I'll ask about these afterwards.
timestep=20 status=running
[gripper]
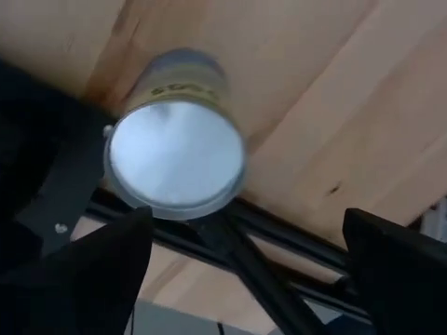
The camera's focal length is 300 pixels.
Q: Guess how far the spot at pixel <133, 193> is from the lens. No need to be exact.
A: Approx. 6 inches.
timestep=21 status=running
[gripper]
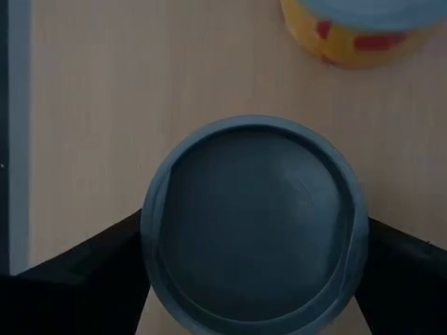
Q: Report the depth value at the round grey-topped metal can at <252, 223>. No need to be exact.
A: Approx. 4 inches.
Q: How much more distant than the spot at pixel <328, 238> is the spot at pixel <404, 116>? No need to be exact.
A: Approx. 1 inch.
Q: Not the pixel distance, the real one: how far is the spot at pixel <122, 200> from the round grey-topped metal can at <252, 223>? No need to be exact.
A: Approx. 3 inches.
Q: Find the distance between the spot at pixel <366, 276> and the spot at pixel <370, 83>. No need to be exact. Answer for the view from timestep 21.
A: Approx. 3 inches.
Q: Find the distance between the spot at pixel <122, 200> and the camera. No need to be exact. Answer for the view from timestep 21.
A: Approx. 5 inches.
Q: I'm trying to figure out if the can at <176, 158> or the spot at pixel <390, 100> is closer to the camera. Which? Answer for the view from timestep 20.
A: The can at <176, 158>.
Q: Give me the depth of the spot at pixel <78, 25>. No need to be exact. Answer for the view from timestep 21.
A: Approx. 6 inches.
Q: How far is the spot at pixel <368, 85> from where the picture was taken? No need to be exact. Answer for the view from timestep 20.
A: Approx. 9 inches.
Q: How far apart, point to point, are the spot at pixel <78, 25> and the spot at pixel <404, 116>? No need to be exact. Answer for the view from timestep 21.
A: Approx. 6 inches.
